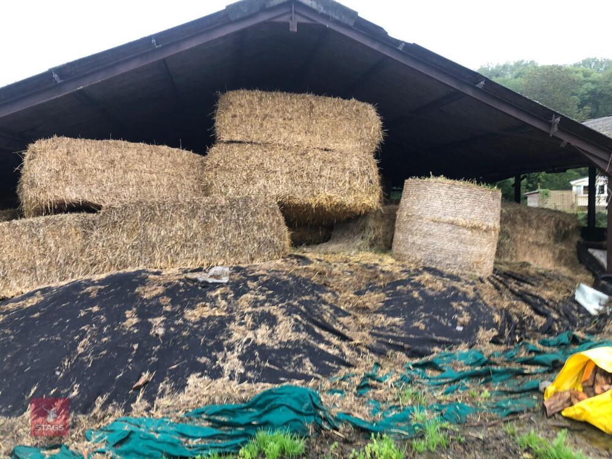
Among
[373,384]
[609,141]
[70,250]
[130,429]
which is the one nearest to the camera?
[130,429]

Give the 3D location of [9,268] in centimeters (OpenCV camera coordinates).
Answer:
(-373, 49, 532)

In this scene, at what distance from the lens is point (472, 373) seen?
404cm

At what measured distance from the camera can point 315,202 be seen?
6812 millimetres

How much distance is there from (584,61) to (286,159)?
95.1 meters

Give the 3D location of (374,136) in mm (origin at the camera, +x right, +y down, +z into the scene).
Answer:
(1193, -1617, 7328)

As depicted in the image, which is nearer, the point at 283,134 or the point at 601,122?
the point at 283,134

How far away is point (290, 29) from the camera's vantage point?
599 centimetres

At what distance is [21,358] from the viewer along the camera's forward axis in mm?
3824

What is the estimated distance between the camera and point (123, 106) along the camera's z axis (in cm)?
772

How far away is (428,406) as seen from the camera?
11.3 feet

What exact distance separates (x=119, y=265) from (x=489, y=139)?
24.9 ft

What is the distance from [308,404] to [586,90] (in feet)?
194

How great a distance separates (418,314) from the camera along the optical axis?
5039mm

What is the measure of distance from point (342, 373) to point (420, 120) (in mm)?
6611

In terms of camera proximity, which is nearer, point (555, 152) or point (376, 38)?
point (376, 38)

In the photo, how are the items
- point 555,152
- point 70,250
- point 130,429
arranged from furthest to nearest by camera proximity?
point 555,152 > point 70,250 > point 130,429

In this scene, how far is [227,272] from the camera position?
205 inches

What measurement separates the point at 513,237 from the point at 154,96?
283 inches

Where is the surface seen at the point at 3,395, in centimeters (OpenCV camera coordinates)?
(-249, 137, 349)

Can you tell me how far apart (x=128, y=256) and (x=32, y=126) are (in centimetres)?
329

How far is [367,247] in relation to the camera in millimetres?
7156

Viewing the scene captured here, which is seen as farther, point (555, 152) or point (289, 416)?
point (555, 152)
